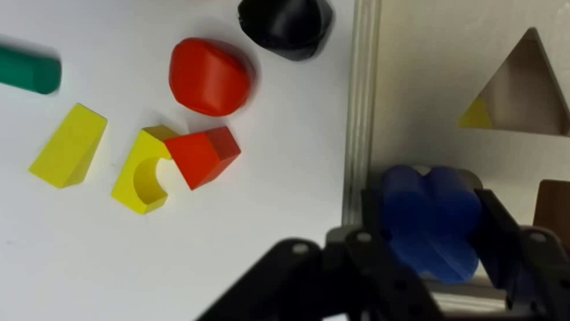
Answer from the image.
Which way across the photo must the yellow arch block @ (140,175) be dragged so that it reaches the blue clover-shaped block @ (430,238)? Answer right or left.
Answer: right
With respect to the picture, does the black block @ (285,14) head down or up to reach the blue clover-shaped block @ (430,238)?
Answer: down
The black block @ (285,14) doesn't move. Which way, right or left, does the blue clover-shaped block @ (430,238) need to travel in the image to reach it?
Answer: left
The yellow arch block @ (140,175) is the target. Does the blue clover-shaped block @ (430,238) need to go farther from the camera or closer to it to reach it? Answer with one word.
Answer: farther
Should the yellow wedge go down or up in the frame in order to reach the blue clover-shaped block @ (430,238)?
Answer: down
To reach the blue clover-shaped block @ (430,238), which is stationary, would the black block @ (285,14) move closer to the camera or farther from the camera?
Answer: closer
The yellow wedge stays put; if you carried the blue clover-shaped block @ (430,238) there, would you move it right or left across the image?
Answer: left
